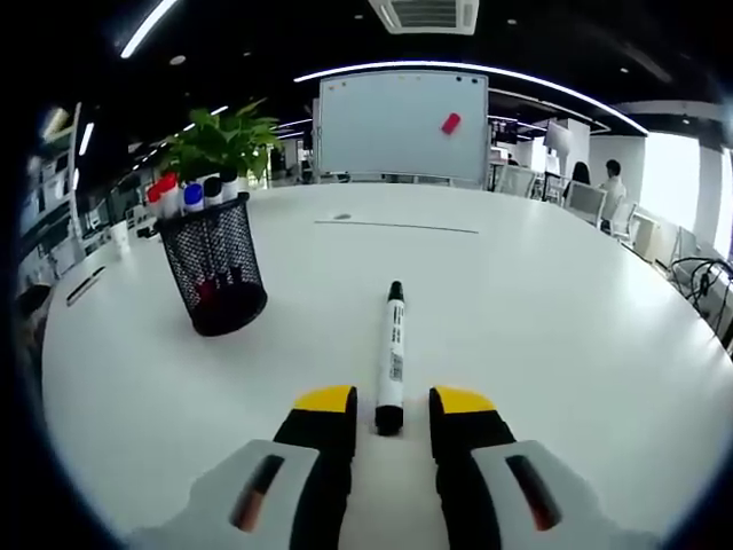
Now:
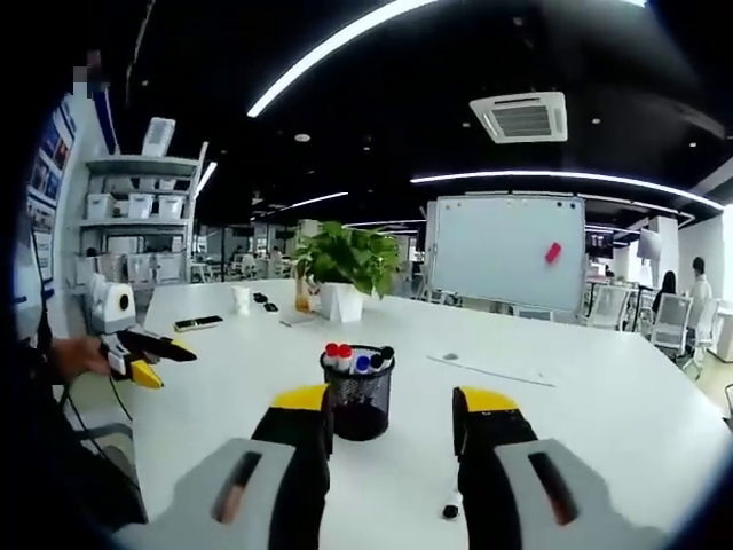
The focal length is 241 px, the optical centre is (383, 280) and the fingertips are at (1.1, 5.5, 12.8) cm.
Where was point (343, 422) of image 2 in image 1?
[209, 312]
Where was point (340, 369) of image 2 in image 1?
[168, 216]
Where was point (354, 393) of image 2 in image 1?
[208, 261]
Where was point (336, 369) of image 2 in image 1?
[164, 221]
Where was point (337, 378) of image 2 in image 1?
[171, 236]
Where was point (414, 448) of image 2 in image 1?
[307, 322]
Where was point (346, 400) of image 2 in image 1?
[200, 275]
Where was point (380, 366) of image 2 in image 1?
[219, 193]
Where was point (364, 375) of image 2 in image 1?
[201, 214]
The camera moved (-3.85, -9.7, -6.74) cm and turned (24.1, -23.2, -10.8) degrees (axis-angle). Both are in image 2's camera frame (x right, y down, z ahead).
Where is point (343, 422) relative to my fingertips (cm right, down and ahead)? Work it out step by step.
Same point in image 1: (209, 312)
Lens distortion: too large to triangulate
Depth ≈ 24.5 cm
Right of the camera ≈ -4.8 cm
Down from the camera ≈ 16.6 cm
From the fingertips = (right, down, depth) - fingertips = (-4.8, 16.6, 24.5) - (1.1, 5.5, 12.8) = (-5.9, 11.1, 11.7) cm
Is that point where the fingertips would close? no
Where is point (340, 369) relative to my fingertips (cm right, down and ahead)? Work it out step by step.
Same point in image 1: (168, 216)
Lens distortion: too large to triangulate
Depth ≈ 23.6 cm
Right of the camera ≈ -4.5 cm
Down from the camera ≈ 9.2 cm
From the fingertips = (right, down, depth) - fingertips = (-4.5, 9.2, 23.6) - (1.1, 5.5, 12.8) = (-5.6, 3.7, 10.8) cm
Is that point where the fingertips would close? no
